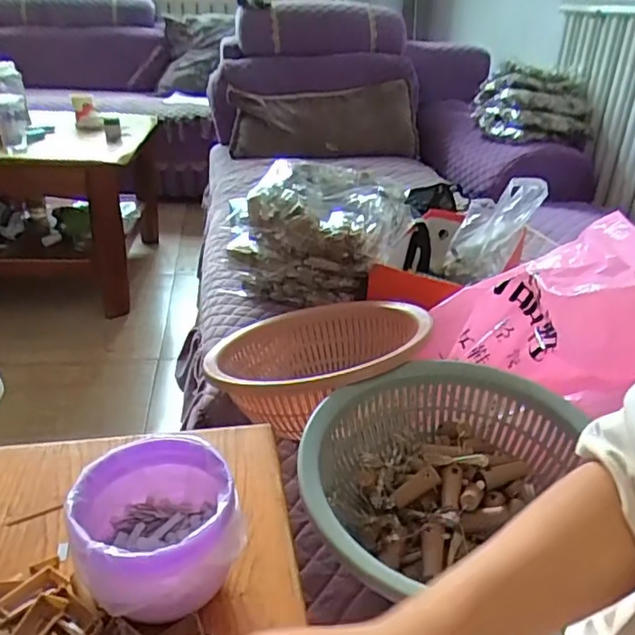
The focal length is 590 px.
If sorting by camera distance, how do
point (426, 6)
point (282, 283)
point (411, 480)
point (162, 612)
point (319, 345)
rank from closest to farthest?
point (162, 612)
point (411, 480)
point (319, 345)
point (282, 283)
point (426, 6)

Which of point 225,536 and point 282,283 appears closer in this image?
point 225,536

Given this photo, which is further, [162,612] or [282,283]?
[282,283]

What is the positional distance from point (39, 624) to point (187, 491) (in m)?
0.13

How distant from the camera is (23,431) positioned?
4.331 feet

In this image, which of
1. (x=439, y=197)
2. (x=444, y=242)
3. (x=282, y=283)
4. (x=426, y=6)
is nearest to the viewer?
(x=282, y=283)

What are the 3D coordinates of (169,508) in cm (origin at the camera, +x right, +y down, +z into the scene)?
(-11.3, 14.6, 45.4)

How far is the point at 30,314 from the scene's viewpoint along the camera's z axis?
167.4cm

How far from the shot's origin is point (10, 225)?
175.6 cm

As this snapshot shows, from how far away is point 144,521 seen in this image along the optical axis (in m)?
0.44

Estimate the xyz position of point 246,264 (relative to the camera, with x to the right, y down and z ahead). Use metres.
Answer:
(-0.119, -0.088, 0.984)

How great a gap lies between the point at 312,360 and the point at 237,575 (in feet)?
1.46

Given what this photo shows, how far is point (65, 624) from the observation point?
386 mm

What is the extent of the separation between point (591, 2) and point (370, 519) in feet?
5.04

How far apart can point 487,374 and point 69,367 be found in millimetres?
1250

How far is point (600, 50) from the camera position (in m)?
1.48

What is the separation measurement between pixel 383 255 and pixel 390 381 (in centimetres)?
30.7

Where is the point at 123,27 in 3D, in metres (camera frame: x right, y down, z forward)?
(-0.846, -1.264, 2.584)

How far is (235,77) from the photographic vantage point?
1.79 meters

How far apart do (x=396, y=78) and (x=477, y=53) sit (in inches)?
19.21

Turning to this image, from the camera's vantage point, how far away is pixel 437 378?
63.3 centimetres

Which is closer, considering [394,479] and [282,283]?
[394,479]

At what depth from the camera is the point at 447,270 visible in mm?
1050
